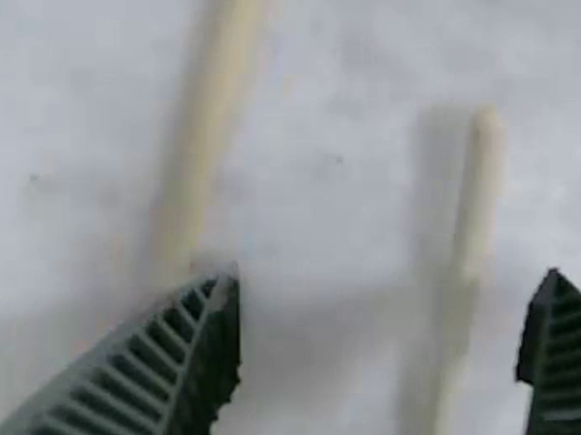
- From the camera, how far is the surface at (x=560, y=387), in cm?
- 10.0 centimetres
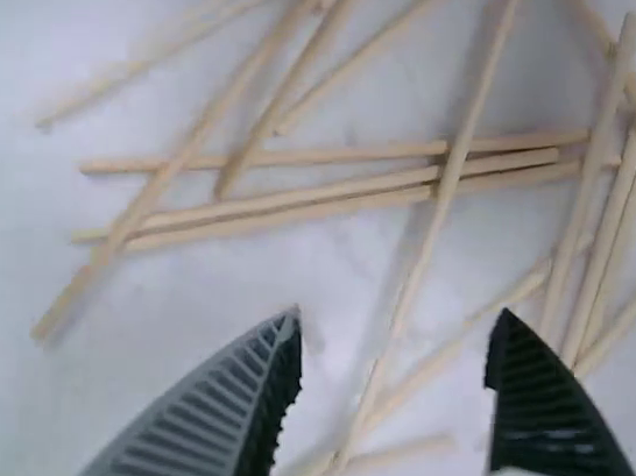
- From the camera, how far is the surface at (x=209, y=64), in cm?
- 20.1 centimetres
